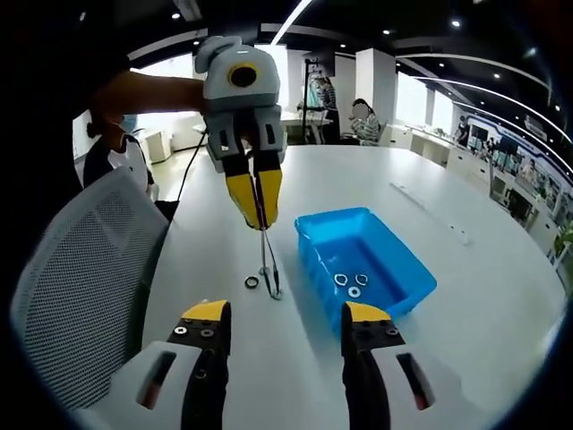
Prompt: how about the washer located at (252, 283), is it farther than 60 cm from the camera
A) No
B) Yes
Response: A) No

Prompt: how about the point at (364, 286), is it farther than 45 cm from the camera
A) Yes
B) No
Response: B) No

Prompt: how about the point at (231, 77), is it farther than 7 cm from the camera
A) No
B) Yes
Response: B) Yes

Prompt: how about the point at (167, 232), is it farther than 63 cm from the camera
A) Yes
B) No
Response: B) No

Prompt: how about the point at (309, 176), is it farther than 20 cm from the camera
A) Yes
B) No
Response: A) Yes

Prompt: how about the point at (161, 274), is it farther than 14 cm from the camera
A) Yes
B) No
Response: A) Yes

